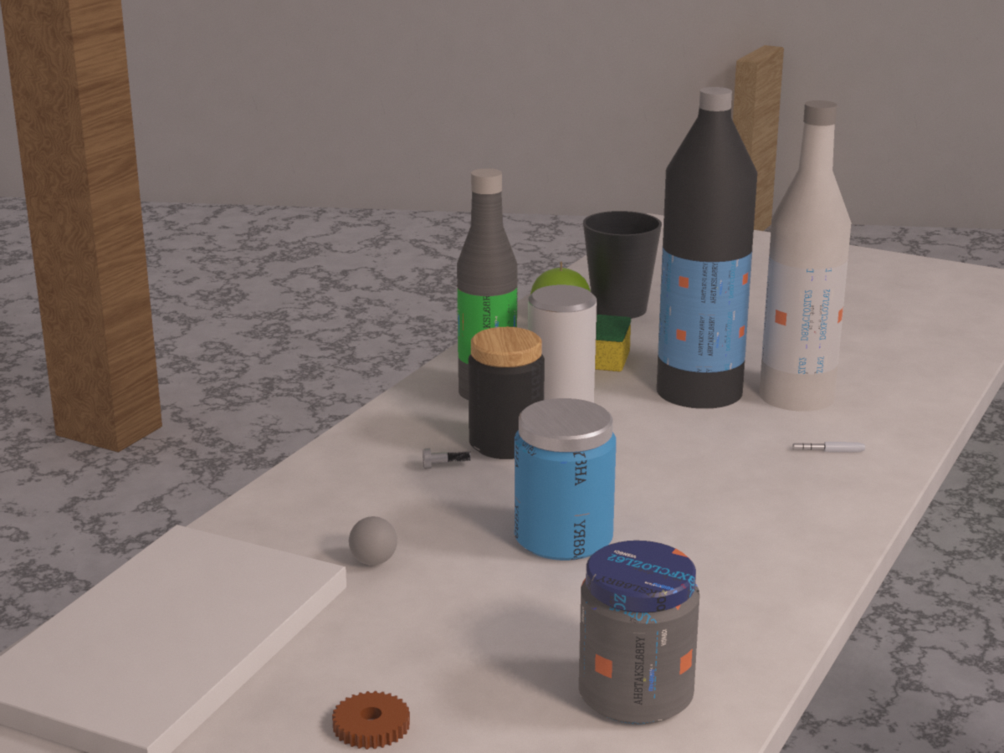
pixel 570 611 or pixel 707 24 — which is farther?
pixel 707 24

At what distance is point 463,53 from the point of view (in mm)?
4580

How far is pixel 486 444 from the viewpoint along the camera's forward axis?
1.458m

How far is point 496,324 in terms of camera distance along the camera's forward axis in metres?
1.547

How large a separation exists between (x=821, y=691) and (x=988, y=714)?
0.840 ft

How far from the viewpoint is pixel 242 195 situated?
4828mm

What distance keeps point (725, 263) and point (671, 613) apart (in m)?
0.534

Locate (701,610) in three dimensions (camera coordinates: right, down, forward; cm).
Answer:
(15.6, 18.3, 122.6)

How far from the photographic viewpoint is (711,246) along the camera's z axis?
4.918 feet

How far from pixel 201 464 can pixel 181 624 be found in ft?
6.844

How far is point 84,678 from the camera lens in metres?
1.108

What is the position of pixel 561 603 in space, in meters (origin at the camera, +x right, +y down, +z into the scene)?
(0.047, 0.179, 1.235)

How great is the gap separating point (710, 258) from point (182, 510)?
1782mm

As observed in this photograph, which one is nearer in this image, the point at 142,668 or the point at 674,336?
the point at 142,668

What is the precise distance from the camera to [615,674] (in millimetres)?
1073

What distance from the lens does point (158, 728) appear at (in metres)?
1.054

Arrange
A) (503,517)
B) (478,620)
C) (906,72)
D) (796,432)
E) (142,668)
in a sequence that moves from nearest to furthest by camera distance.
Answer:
1. (142,668)
2. (478,620)
3. (503,517)
4. (796,432)
5. (906,72)
